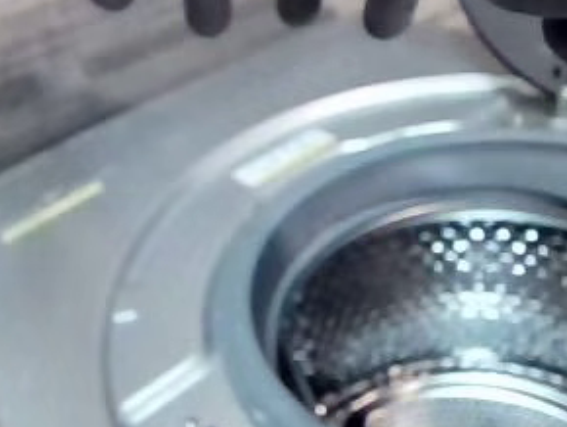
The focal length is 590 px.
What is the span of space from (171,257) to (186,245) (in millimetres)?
15

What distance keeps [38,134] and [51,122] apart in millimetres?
18

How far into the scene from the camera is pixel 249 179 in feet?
1.546

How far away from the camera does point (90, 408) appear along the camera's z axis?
12.66 inches

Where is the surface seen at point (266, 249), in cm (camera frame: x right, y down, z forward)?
(-1.2, 2.5, 41.3)

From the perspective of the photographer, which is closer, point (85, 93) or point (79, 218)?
point (79, 218)

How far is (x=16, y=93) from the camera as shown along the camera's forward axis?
1.848ft

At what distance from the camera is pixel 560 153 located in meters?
0.467

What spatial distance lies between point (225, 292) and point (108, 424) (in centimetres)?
10.1

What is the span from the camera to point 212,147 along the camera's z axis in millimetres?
511

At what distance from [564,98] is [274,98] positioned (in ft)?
0.799

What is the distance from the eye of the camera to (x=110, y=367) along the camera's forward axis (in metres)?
0.341

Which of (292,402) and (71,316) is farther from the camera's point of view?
(71,316)

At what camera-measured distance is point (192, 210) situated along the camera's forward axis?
0.452 metres

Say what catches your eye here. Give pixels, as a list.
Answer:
- steel drum (487,326)

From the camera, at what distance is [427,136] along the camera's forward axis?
484 millimetres

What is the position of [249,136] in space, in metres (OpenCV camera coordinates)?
(-0.031, -0.068, 0.514)

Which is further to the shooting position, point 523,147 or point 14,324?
point 523,147
